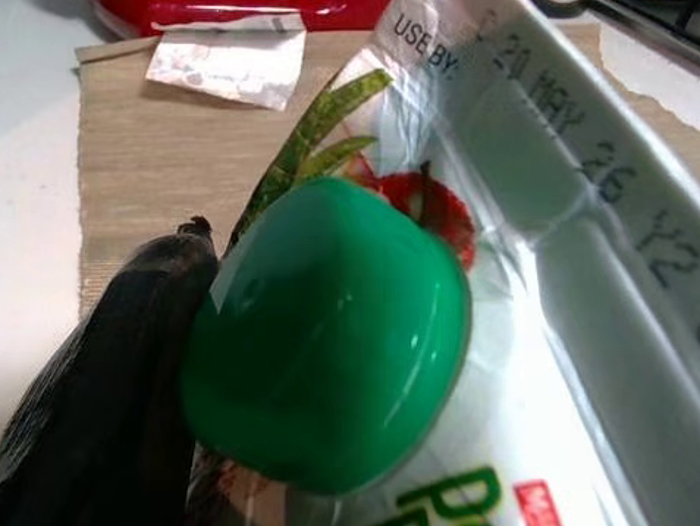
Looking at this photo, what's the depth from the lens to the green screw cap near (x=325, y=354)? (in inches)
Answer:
2.3 inches
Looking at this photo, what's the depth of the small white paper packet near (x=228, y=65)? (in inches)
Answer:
11.7 inches
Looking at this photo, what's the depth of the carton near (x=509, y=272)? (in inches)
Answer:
2.6 inches
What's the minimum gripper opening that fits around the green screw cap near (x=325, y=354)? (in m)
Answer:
0.029 meters
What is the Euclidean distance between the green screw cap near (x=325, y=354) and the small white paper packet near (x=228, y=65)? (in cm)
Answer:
25.3 centimeters
